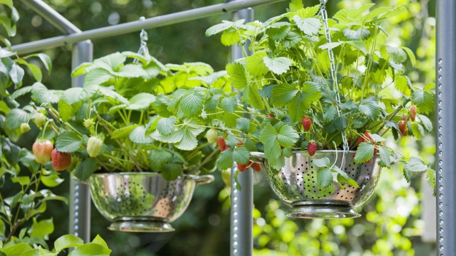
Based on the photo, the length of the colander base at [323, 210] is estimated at 0.14 metres.
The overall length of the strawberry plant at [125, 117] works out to 0.52 metres.
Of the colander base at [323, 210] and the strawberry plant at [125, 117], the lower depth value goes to the colander base.
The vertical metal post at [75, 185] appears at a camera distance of 2.17 metres.
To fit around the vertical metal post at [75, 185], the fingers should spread 0.04 metres.
